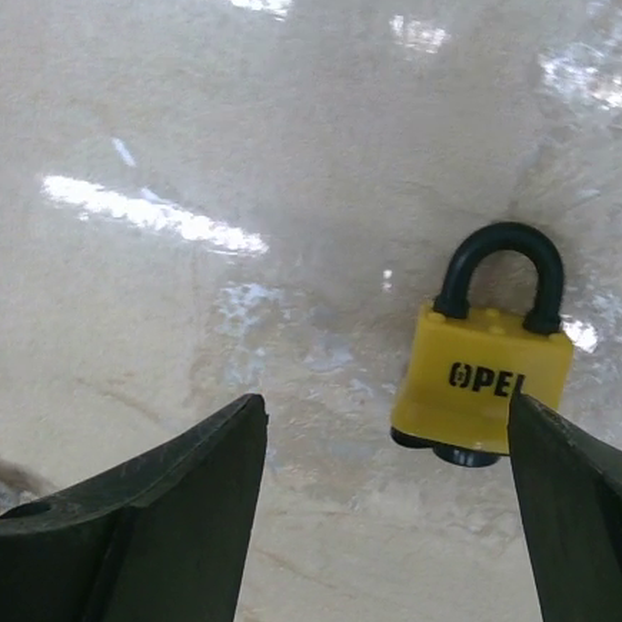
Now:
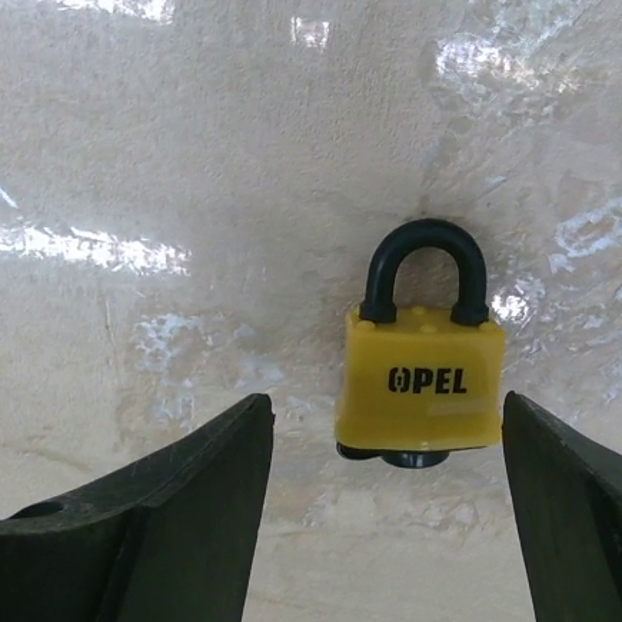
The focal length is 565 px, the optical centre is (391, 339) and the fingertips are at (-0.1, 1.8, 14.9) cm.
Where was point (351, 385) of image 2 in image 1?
[412, 374]
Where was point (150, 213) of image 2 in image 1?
[251, 186]
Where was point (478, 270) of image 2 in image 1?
[556, 280]
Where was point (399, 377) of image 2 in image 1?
[460, 372]
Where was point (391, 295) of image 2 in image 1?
[465, 292]
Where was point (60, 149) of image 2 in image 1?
[181, 117]
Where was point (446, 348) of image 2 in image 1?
[512, 351]
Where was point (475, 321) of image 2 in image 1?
[546, 330]
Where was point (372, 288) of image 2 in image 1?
[449, 283]
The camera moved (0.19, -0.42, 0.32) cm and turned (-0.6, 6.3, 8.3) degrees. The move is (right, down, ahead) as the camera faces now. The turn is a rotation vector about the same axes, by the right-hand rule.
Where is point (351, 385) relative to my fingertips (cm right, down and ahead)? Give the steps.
Same point in image 1: (412, 374)
Lens distortion: small
Corrected for the turn = (412, 374) rotated by (0.6, -6.3, -8.3) degrees = (354, 369)
Disparity in y = 369 − 385 = -16 px
Pixels from centre = 369 − 339 = 30 px
Depth = (focal length × move down − pixels from centre × move ahead) / disparity = (565 × (-0.42) − 30 × 0.32) / (-16) = (-237.3 − 9.6) / (-16) = -246.9 / (-16) = 15.4 cm
Right of the camera = (x − centre x) × depth / focal length = (351 − 391) × 15.4 / 565 = -1.1 cm
Down from the camera = (y − centre y) × depth / focal length = (385 − 339) × 15.4 / 565 = 1.3 cm
From the fingertips = (right, down, depth) − fingertips = (-1.1, 1.3, 15.4) − (-0.1, 1.8, 14.9) = (-1.0, -0.5, 0.5) cm
If I closed now, would that point be between the fingertips? maybe
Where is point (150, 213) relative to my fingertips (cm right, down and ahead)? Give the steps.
Same point in image 1: (251, 186)
Lens distortion: small
Corrected for the turn = (251, 186) rotated by (0.6, -6.3, -8.3) degrees = (160, 201)
Disparity in y = 201 − 213 = -12 px
Pixels from centre = 201 − 339 = -138 px
Depth = (focal length × move down − pixels from centre × move ahead) / disparity = (565 × (-0.42) − (-138) × 0.32) / (-12) = (-237.3 − (-44.16)) / (-12) = -193.14 / (-12) = 16.1 cm
Right of the camera = (x − centre x) × depth / focal length = (150 − 391) × 16.1 / 565 = -6.9 cm
Down from the camera = (y − centre y) × depth / focal length = (213 − 339) × 16.1 / 565 = -3.6 cm
From the fingertips = (right, down, depth) − fingertips = (-6.9, -3.6, 16.1) − (-0.1, 1.8, 14.9) = (-6.8, -5.4, 1.2) cm
If I closed now, would that point be between the fingertips? no
